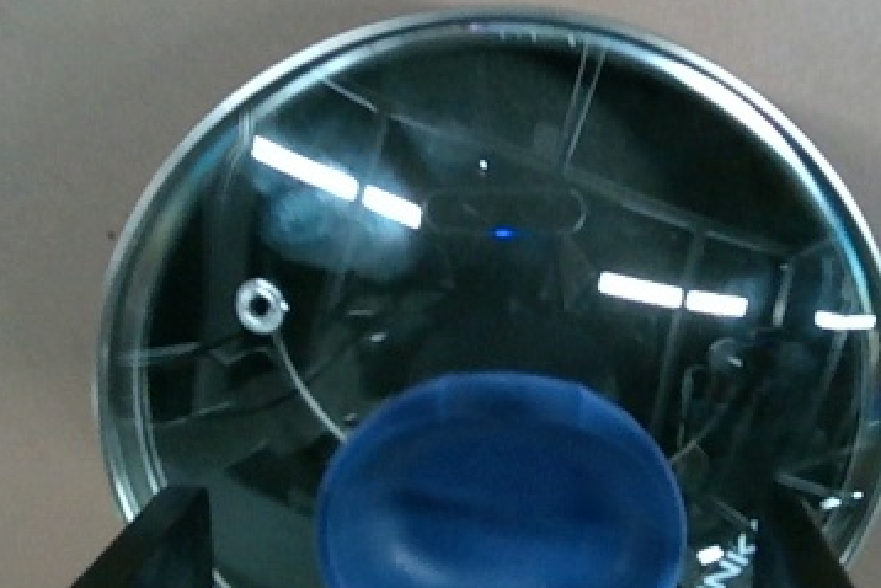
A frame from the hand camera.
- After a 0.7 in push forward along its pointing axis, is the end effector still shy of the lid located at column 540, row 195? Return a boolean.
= true
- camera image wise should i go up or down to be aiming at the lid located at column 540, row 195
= up
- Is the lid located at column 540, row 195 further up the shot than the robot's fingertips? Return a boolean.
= true
